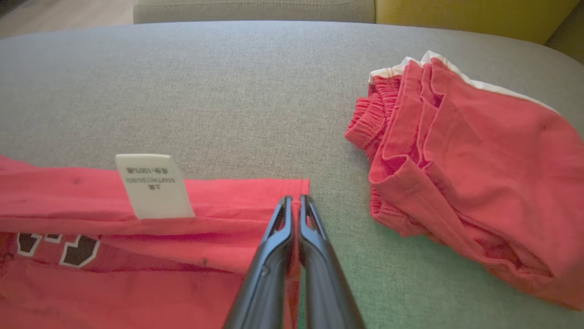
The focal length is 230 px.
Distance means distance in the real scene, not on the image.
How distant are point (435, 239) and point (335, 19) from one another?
488mm

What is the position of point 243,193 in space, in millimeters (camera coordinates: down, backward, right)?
(7, -148, -32)

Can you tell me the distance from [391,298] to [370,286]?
1.3 centimetres

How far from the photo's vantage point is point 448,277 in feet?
0.45

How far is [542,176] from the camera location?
0.14 m

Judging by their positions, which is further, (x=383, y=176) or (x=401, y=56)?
(x=401, y=56)

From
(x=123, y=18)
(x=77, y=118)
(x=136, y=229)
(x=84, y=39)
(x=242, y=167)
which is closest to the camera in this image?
(x=136, y=229)

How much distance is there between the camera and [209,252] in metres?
0.12

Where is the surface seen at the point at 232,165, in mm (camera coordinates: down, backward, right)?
(-14, -183, -48)

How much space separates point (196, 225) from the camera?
12.3 cm

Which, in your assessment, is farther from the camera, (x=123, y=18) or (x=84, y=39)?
(x=123, y=18)

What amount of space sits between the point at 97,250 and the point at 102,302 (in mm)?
34

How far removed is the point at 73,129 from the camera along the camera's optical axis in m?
0.22

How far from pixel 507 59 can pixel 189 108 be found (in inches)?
15.08

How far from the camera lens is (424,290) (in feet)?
0.45

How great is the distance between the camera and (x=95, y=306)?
0.14m

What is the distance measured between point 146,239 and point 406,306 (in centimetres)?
15.9

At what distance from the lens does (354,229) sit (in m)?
0.15

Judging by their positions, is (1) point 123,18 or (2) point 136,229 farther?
(1) point 123,18

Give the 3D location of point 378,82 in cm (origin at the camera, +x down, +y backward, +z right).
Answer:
(-8.3, -18.6, 7.1)

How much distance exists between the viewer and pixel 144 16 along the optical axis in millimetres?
506

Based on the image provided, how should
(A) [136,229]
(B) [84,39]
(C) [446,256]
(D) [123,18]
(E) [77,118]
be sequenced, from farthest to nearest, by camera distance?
(D) [123,18]
(B) [84,39]
(E) [77,118]
(C) [446,256]
(A) [136,229]

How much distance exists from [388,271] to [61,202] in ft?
0.70
